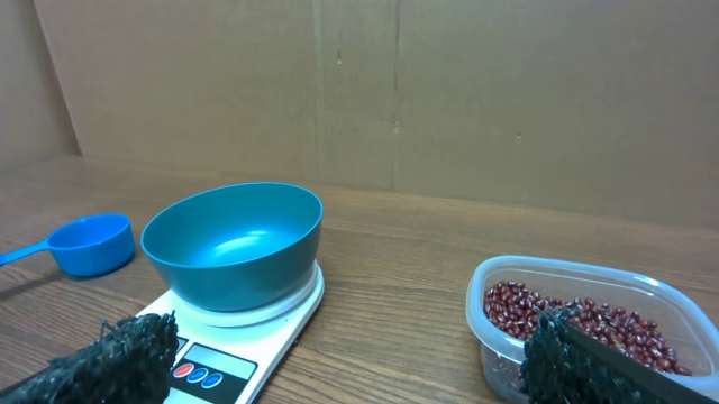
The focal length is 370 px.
(1) what depth is point (x=39, y=25) at
Solution: 84.1 cm
(2) What depth would a depth sensor at the camera report for point (x=683, y=291)?
Solution: 38.9 cm
(3) distance camera point (x=701, y=93)
Solution: 46.5 cm
(4) Depth of point (x=506, y=93) from the viewer?
Solution: 54.1 cm
(5) Distance of point (x=343, y=329) from the lens?
Solution: 35.3 cm
(6) Depth reading at point (x=317, y=305)?
Solution: 38.6 cm
(7) Say how far point (x=317, y=305) is from point (x=666, y=327).
Solution: 30.0 cm
(8) How far off is point (x=343, y=329) from point (x=39, y=25)?
Solution: 102.3 cm
